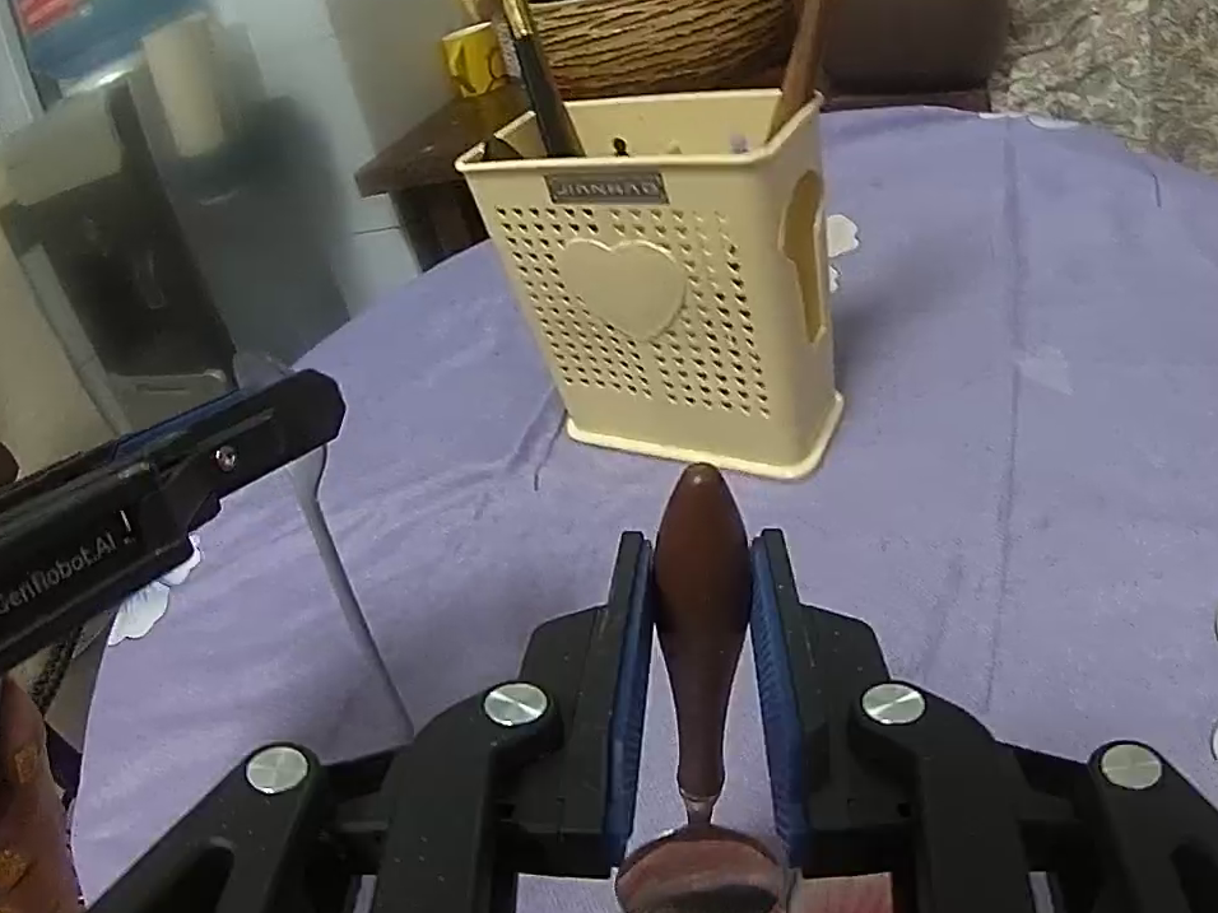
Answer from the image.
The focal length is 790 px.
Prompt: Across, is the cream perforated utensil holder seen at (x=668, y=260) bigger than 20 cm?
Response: No.

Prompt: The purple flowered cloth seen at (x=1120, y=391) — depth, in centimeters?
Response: I'd say 33.8 cm.

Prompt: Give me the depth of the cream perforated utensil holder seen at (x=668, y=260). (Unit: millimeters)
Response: Approximately 293 mm.

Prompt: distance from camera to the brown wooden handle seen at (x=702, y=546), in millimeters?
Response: Roughly 114 mm.

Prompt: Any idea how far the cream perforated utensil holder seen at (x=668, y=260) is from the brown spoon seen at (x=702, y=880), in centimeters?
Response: The distance is about 22.7 cm.

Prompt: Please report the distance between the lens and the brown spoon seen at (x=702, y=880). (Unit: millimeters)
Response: It's about 97 mm away.

